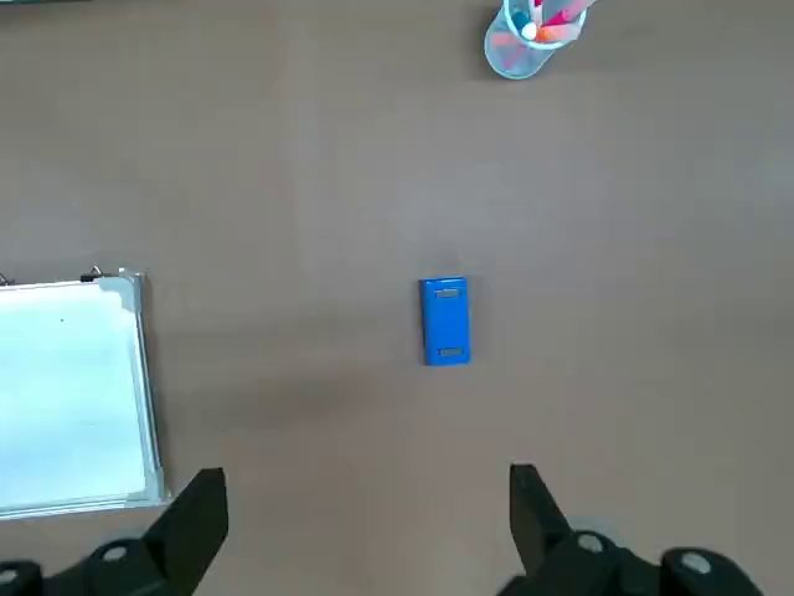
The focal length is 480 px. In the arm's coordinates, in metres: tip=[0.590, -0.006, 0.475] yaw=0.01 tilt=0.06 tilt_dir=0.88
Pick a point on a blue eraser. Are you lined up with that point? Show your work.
Blue eraser: pixel (444, 297)
Spot straight below the gripper: (378, 319)
Error right in the picture ≈ 0.081 m
Error up in the picture ≈ 0.028 m
Picture right, in the arm's axes = (cos(yaw), sin(yaw)) = (cos(0.01), sin(0.01)) = (1.000, 0.010)
Picture up, in the arm's axes = (-sin(yaw), cos(yaw)) = (-0.010, 1.000)
Move = error right × picture right + error up × picture up = 0.081 × (1.000, 0.010) + 0.028 × (-0.010, 1.000) = (0.081, 0.029) m
Target = tip + move = (0.590, -0.006) + (0.081, 0.029) = (0.671, 0.023) m
Length of the move = √(0.081² + 0.029²) = 0.086 m
Lined up (within 0.02 m)? 0.086 ≥ 0.02, so no
